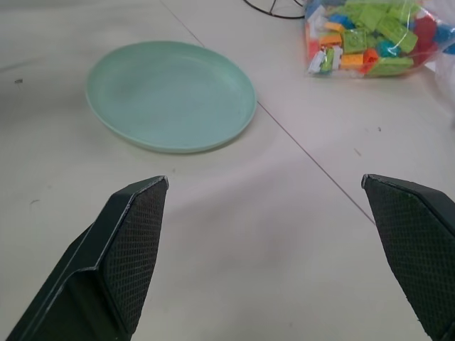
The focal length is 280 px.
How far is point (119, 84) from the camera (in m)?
0.340
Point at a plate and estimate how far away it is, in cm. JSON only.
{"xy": [170, 94], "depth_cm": 34.7}
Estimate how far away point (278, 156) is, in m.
0.322
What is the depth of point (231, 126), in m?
0.333
